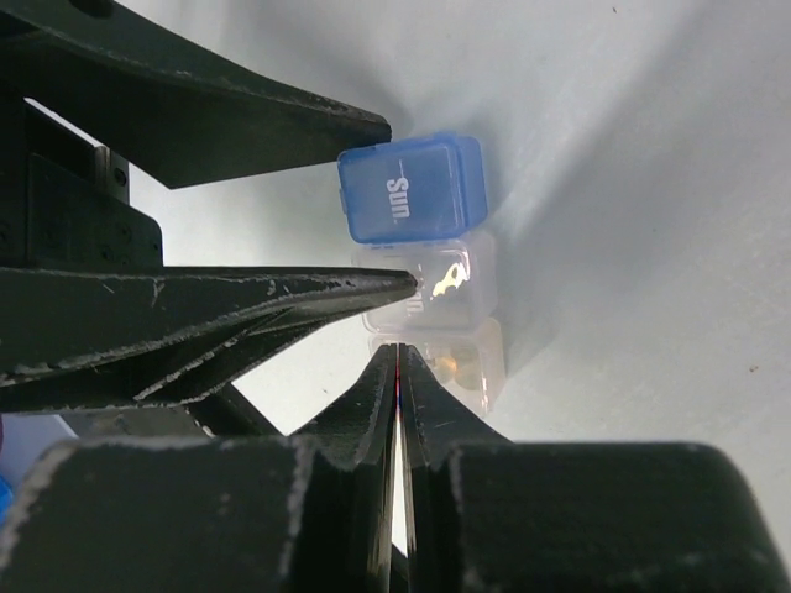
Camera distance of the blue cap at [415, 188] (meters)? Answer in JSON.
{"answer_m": 0.130}
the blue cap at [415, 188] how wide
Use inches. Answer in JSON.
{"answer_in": 1.1}
